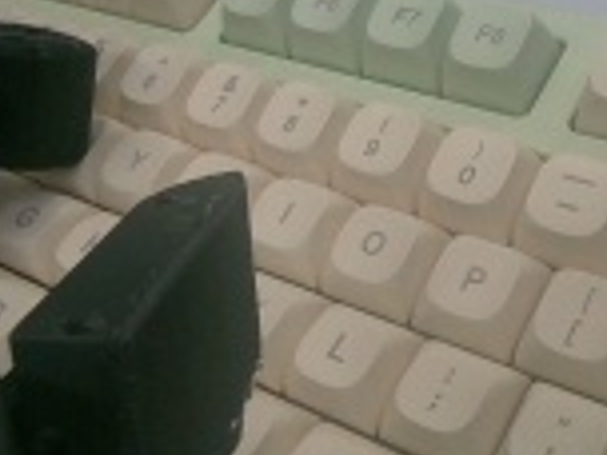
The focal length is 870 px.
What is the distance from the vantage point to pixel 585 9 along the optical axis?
211mm

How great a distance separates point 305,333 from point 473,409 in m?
0.03

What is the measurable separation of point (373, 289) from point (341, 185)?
0.03 metres

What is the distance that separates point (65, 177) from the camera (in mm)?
188

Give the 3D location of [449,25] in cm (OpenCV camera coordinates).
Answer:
(2.8, -3.9, 16.5)

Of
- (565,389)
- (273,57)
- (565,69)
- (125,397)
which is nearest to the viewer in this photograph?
(125,397)

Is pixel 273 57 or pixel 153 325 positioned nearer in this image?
pixel 153 325

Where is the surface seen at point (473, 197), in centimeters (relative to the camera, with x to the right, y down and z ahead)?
(2.8, -0.5, 14.3)

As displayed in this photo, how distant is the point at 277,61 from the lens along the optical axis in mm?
188

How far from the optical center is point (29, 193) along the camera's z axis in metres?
0.19

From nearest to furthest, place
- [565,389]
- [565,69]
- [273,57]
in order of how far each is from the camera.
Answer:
[565,389] → [565,69] → [273,57]

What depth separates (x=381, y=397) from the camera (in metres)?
0.13

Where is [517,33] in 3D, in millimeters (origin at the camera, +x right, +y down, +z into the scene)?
(39, -36, 156)

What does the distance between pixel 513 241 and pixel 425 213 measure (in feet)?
0.06

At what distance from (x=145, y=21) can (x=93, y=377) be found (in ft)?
0.51

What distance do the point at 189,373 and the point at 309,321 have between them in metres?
0.07

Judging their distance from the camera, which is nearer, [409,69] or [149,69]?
[409,69]

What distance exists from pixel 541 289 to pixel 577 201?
0.01 metres

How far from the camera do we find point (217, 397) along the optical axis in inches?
3.46

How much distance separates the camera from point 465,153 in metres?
0.15

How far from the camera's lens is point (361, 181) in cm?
15.6

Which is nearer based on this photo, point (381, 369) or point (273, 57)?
point (381, 369)

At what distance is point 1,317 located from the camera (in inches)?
6.55
